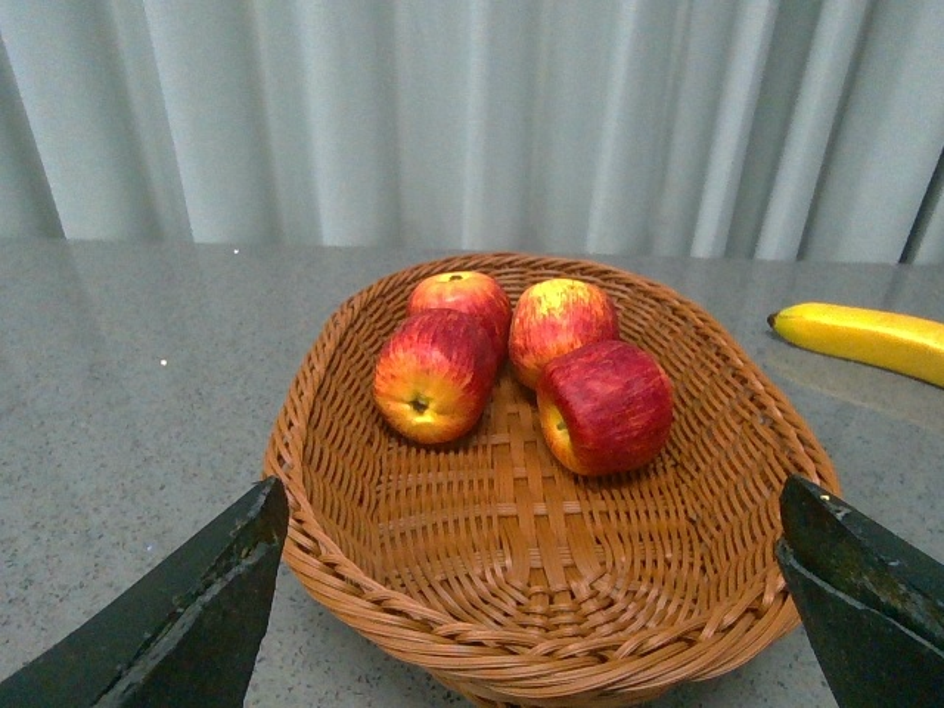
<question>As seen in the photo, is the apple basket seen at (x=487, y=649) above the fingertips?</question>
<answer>no</answer>
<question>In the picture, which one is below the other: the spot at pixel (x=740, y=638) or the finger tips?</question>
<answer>the spot at pixel (x=740, y=638)</answer>
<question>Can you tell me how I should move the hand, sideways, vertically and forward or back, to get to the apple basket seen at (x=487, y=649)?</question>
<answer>0.2 inches left / 3.4 inches down / 1.1 inches forward</answer>
